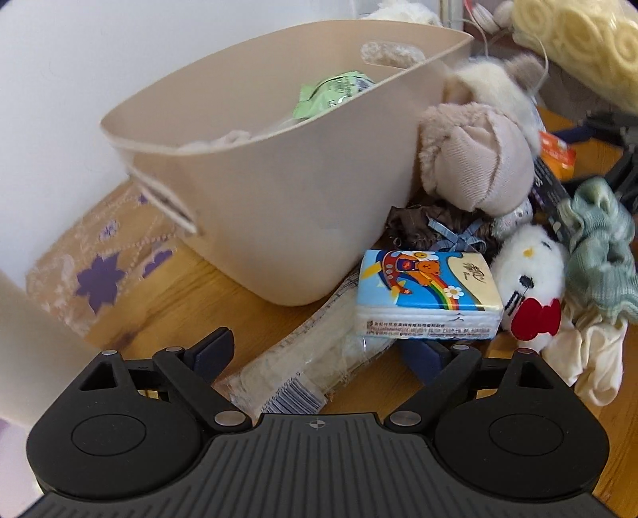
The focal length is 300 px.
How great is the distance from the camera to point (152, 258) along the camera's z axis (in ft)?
0.669

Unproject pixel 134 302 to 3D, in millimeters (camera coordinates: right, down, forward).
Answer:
(-128, 29, 180)

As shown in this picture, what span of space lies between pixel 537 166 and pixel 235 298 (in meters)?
0.220

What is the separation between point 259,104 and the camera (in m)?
0.267

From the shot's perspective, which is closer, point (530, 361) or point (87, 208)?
point (530, 361)

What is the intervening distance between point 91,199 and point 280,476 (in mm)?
398

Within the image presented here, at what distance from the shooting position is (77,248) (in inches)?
9.14

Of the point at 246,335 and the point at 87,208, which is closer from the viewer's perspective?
the point at 246,335

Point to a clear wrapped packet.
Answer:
[302,367]

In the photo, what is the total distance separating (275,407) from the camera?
0.409ft

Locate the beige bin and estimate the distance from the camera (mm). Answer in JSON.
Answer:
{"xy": [278, 191], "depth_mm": 104}

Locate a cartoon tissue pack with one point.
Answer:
(428,295)

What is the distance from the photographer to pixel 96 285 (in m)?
0.195

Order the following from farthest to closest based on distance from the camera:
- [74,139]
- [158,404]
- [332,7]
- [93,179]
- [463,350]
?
[332,7] → [93,179] → [74,139] → [463,350] → [158,404]

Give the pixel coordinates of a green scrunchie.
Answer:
[598, 247]

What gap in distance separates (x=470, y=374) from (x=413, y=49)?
0.318 m

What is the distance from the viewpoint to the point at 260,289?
0.157 meters

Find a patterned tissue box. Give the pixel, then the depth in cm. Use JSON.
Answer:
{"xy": [99, 263], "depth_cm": 21.1}

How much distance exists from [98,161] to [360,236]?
34.0cm

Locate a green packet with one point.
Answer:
(331, 94)

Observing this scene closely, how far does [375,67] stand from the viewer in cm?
29.0

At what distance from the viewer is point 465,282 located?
12.0cm

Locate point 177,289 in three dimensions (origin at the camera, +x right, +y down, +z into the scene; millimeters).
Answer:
(-92, 18, 182)
